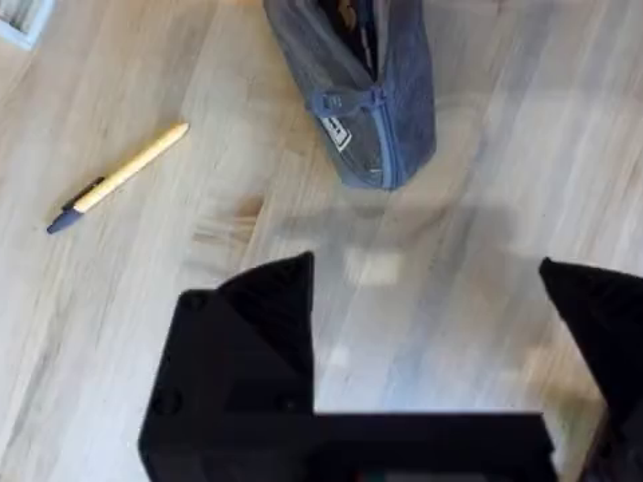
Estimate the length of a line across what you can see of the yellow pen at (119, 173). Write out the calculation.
Actual size ≈ 14.5 cm
Edge pixels: (47, 230), (183, 123)
Apparent size = sqrt((183 - 47)^2 + (230 - 123)^2) = 173 px
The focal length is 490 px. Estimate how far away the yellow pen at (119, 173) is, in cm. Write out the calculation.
Depth = focal length * actual size / apparent size = 490 * 14.5 / 173 = 41.1 cm
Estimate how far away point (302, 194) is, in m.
0.39
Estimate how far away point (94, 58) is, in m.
0.41
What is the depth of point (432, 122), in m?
0.35
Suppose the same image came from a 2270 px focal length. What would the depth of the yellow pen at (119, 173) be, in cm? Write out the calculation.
Depth = focal length * actual size / apparent size = 2270 * 14.5 / 173 = 190.3 cm
